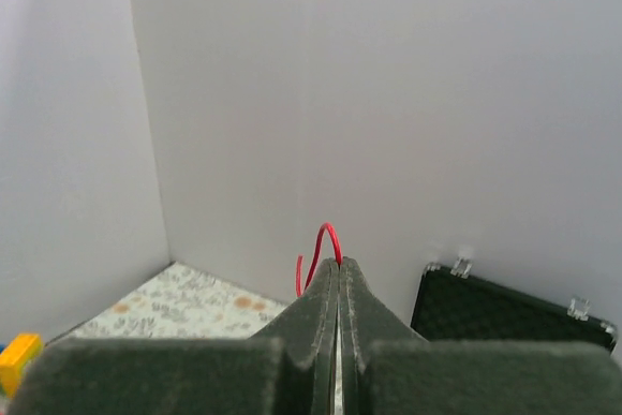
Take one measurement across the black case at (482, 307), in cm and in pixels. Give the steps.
Physical span ≈ 27.3 cm
Endpoints: (416, 301), (592, 317)
Span in the image = sqrt((592 - 416)^2 + (317 - 301)^2) = 177 px
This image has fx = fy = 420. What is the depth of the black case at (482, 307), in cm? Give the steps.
Distance from the camera = focal length * physical span / span in the image = 420 * 27.3 / 177 = 64.8 cm
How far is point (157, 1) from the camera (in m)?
0.772
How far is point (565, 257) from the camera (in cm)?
64.8
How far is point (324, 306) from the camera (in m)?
0.097
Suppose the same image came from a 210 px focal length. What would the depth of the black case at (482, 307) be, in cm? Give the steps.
Distance from the camera = focal length * physical span / span in the image = 210 * 27.3 / 177 = 32.4 cm
